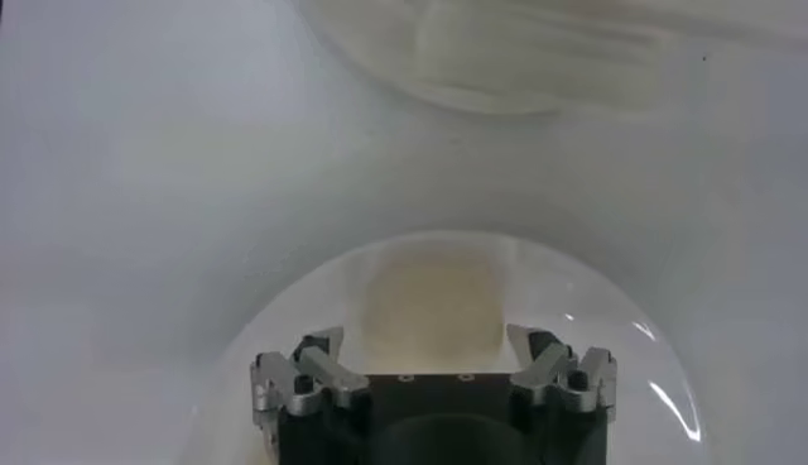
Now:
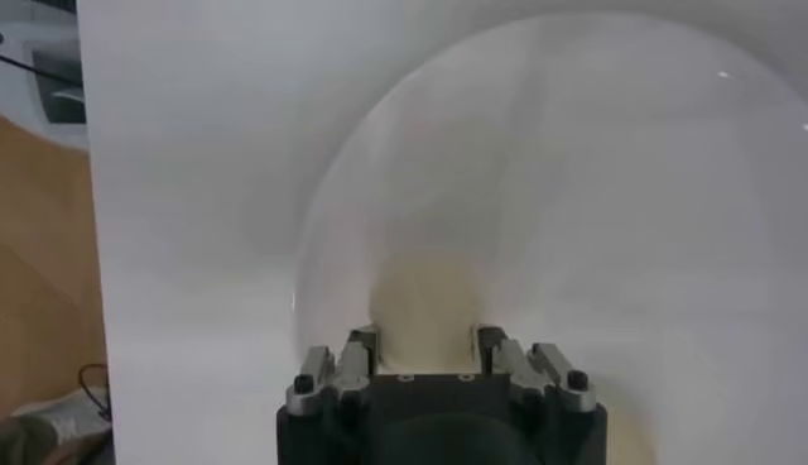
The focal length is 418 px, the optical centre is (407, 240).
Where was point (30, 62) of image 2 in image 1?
out of view
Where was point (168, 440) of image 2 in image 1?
out of view
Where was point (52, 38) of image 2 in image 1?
out of view
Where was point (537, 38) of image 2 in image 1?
[416, 244]
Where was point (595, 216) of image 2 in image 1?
hidden
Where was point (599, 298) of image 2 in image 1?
out of view
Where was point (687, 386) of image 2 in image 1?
out of view
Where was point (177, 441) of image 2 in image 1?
out of view
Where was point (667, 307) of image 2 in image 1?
out of view
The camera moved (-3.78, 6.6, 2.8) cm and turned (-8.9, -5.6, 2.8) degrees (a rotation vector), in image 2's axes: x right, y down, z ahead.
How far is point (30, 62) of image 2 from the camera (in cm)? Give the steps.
Match in image 1: out of view, so can't triangulate
Estimated depth ≈ 68.6 cm
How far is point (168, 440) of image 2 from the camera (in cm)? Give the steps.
Match in image 1: out of view, so can't triangulate
Estimated depth ≈ 26.0 cm
